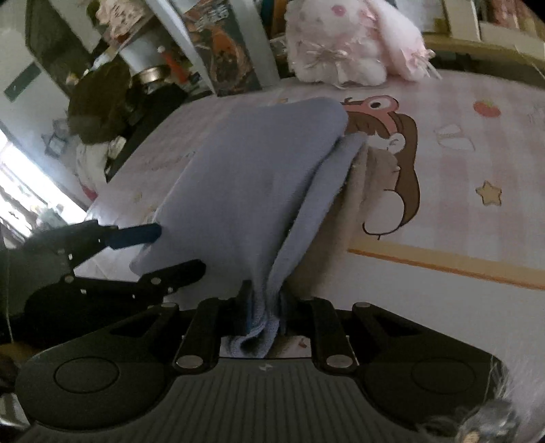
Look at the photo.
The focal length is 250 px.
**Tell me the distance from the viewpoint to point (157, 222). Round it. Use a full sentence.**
Point (157, 222) appears at a camera distance of 0.24 m.

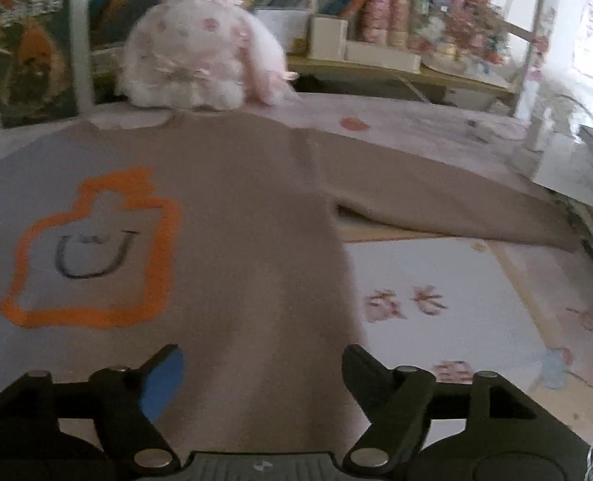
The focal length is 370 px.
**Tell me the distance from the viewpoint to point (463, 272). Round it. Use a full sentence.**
Point (463, 272) appears at a camera distance of 0.28 m.

